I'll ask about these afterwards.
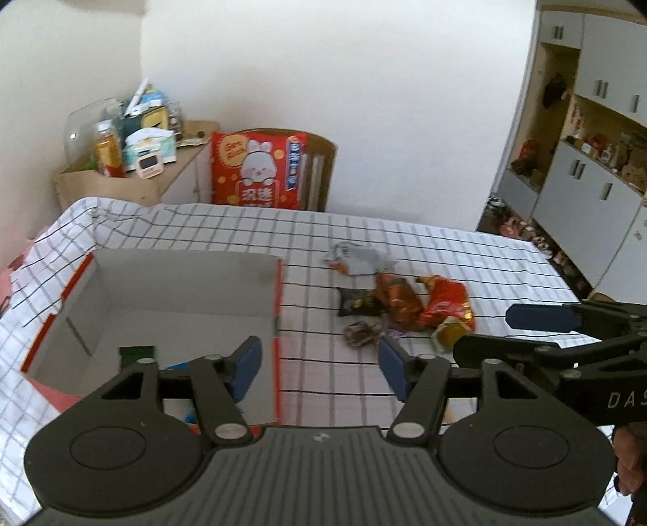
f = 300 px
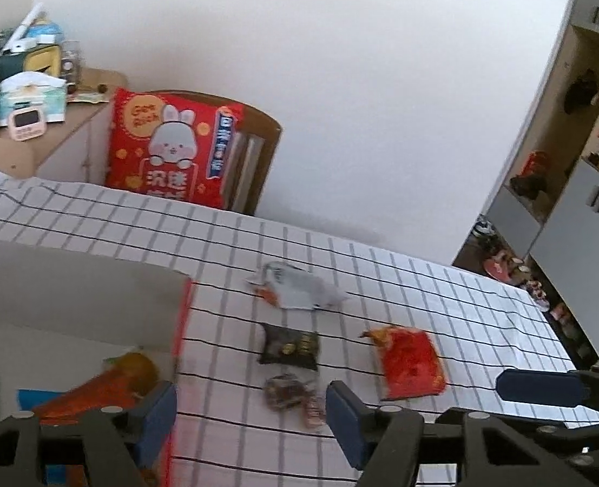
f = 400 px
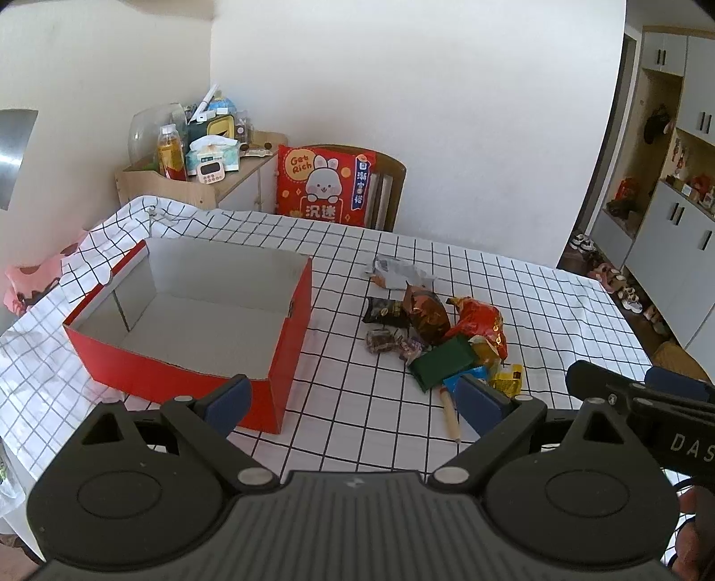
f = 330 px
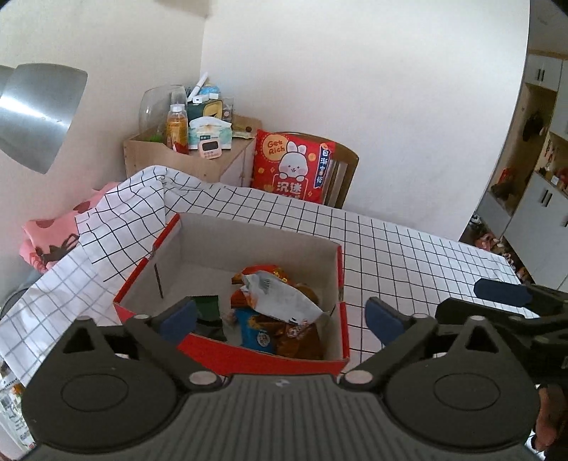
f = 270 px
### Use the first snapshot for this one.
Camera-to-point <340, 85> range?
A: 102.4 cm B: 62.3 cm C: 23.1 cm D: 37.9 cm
A

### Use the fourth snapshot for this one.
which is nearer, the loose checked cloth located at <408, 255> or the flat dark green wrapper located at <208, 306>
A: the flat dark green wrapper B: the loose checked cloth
A

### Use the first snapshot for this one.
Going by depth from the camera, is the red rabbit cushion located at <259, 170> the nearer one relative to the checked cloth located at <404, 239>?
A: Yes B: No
B

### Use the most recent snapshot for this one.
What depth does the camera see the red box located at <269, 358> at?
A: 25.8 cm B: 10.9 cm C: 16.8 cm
A

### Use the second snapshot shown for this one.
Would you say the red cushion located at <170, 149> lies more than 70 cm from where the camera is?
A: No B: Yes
B

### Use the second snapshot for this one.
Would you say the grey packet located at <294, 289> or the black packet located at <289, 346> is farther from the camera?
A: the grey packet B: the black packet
A

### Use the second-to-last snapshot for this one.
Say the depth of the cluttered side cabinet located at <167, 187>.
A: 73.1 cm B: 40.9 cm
A

